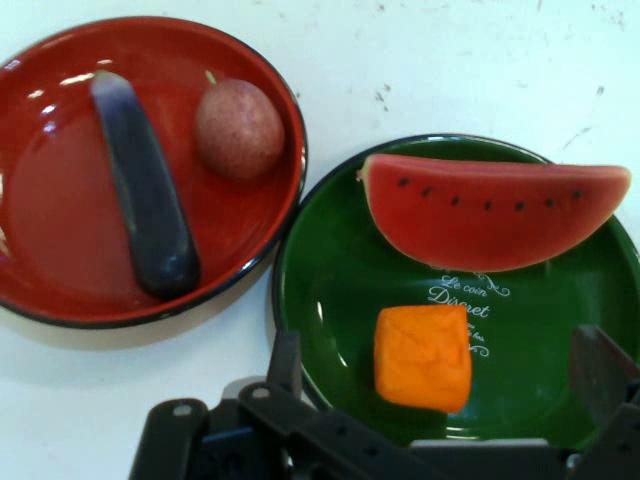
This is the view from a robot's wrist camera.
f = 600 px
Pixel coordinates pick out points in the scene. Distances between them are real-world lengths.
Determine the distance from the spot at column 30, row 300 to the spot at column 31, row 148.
13.1 cm.
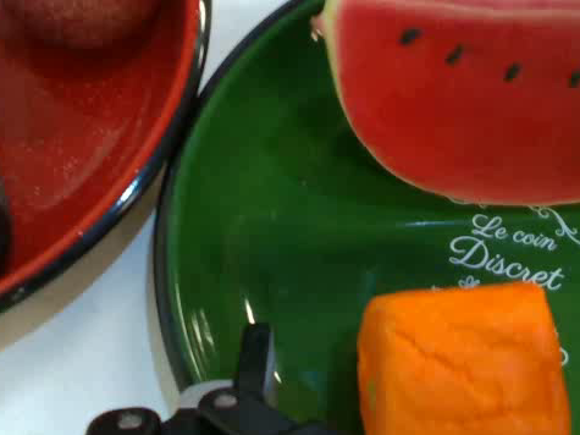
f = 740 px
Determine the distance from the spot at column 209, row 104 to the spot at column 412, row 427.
11.8 cm.
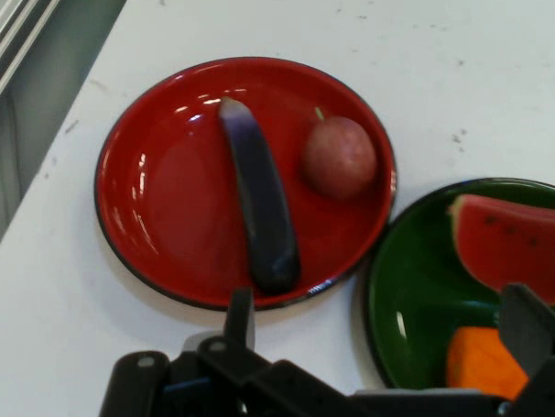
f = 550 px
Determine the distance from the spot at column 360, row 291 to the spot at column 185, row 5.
36.9 cm.
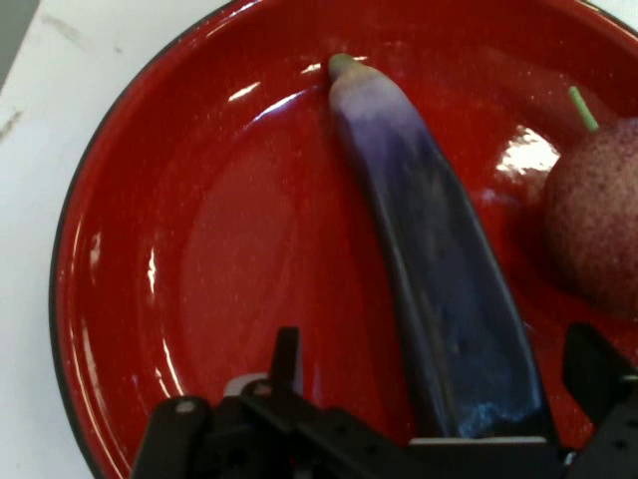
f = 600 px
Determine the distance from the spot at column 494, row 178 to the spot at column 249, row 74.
11.0 cm.
